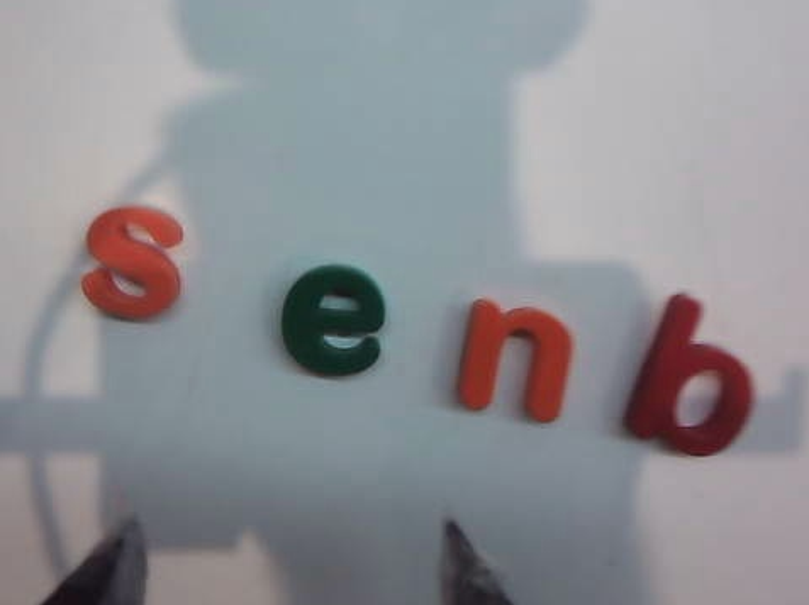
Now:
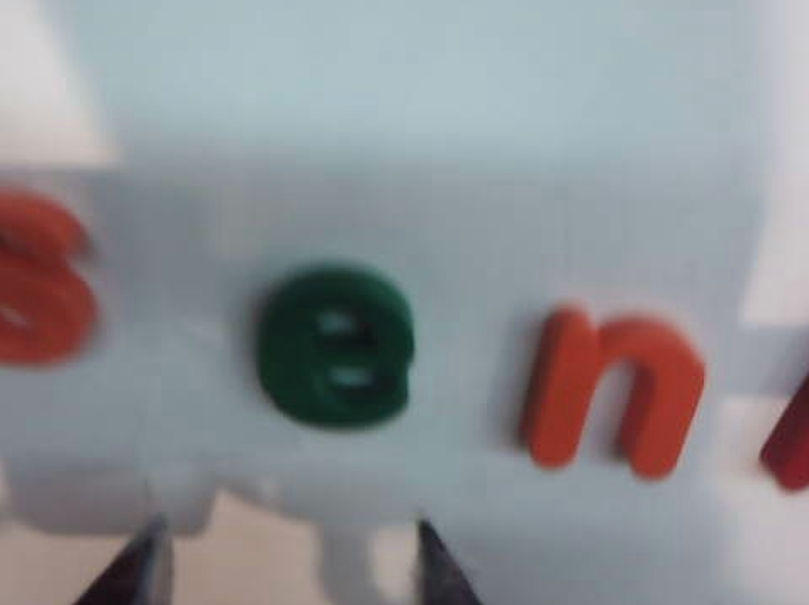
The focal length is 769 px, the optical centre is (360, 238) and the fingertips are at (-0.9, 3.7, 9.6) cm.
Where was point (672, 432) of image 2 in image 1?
[554, 381]
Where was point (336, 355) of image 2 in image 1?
[333, 320]
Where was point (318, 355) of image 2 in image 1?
[321, 319]
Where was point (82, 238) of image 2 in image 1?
[180, 236]
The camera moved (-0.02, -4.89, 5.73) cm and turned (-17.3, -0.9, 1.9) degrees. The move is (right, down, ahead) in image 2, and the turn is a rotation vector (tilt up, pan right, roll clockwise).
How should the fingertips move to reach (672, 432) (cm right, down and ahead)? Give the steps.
Match in image 1: (554, 381)
Lens distortion: small
Without the rotation = (554, 381) rotated by (17.3, 0.9, -1.9) degrees = (566, 140)
Disparity in y = 140 - 432 = -292 px
Pixels from centre = 140 - 238 = -98 px
Depth = (focal length · move down - pixels from centre · move ahead) / disparity = (769 · (-4.89) - (-98) · 5.73) / (-292) = (-3760.41 - (-561.54)) / (-292) = -3198.87 / (-292) = 11.0 cm
Right of the camera = (x - centre x) · depth / focal length = (672 - 360) · 11.0 / 769 = 4.5 cm
Down from the camera = (y - centre y) · depth / focal length = (432 - 238) · 11.0 / 769 = 2.8 cm
Offset = (right, down, depth) - fingertips = (4.5, 2.8, 11.0) - (-0.9, 3.7, 9.6) = (5.4, -0.9, 1.4) cm
Is that point where the fingertips would close? no
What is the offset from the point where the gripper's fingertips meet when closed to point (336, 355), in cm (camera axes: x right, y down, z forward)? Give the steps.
Match in image 1: (333, 320)
Lens distortion: small
Without the rotation = (333, 320) rotated by (17.3, 0.9, -1.9) degrees = (344, 86)
Disparity in y = 86 - 355 = -269 px
Pixels from centre = 86 - 238 = -152 px
Depth = (focal length · move down - pixels from centre · move ahead) / disparity = (769 · (-4.89) - (-152) · 5.73) / (-269) = (-3760.41 - (-870.96)) / (-269) = -2889.45 / (-269) = 10.7 cm
Right of the camera = (x - centre x) · depth / focal length = (336 - 360) · 10.7 / 769 = -0.3 cm
Down from the camera = (y - centre y) · depth / focal length = (355 - 238) · 10.7 / 769 = 1.6 cm
Offset = (right, down, depth) - fingertips = (-0.3, 1.6, 10.7) - (-0.9, 3.7, 9.6) = (0.6, -2.1, 1.1) cm
Is that point where the fingertips would close? no
